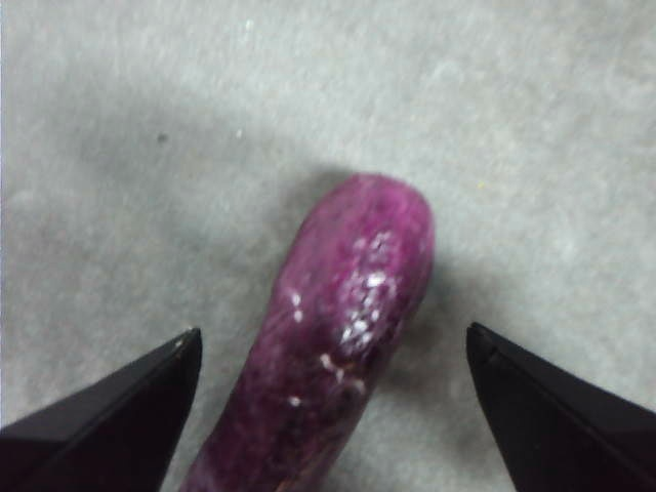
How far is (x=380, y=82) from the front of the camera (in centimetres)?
16.7

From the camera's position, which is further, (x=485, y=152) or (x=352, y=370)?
(x=485, y=152)

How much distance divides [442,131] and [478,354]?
0.254ft

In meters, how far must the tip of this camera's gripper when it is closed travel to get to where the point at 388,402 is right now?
0.036

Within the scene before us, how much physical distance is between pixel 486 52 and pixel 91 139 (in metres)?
0.152

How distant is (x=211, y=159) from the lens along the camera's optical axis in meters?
0.174

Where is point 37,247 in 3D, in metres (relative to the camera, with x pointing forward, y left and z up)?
(0.182, 0.116, 0.000)

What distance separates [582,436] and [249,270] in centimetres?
11.4

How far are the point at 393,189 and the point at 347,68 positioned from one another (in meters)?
0.061

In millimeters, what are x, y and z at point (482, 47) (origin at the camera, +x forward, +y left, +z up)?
(162, -51, 69)

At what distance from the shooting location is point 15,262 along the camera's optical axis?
18.3 centimetres

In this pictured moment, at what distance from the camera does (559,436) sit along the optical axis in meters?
0.090

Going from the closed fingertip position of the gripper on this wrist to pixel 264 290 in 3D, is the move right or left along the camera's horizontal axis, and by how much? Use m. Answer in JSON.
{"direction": "left", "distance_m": 0.025}

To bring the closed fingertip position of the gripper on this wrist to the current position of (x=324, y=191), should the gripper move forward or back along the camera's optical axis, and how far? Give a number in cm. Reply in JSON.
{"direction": "forward", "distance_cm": 3.2}

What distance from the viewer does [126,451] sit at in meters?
0.093

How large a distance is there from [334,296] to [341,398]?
0.026 m

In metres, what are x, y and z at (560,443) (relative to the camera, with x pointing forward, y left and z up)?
(0.090, -0.043, -0.038)

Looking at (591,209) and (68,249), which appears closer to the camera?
(591,209)

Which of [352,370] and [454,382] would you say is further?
[454,382]

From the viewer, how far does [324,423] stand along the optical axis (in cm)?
12.1

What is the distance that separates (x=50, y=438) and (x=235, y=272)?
0.095 metres

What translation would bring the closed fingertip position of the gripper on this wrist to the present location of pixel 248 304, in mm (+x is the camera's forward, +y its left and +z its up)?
(32, 31, 6)

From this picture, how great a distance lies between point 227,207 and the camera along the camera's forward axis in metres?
0.171

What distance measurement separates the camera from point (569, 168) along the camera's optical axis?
5.97 inches

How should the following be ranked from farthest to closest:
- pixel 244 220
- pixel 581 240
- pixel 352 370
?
1. pixel 244 220
2. pixel 581 240
3. pixel 352 370

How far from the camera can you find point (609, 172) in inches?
5.88

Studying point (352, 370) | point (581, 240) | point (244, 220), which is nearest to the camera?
point (352, 370)
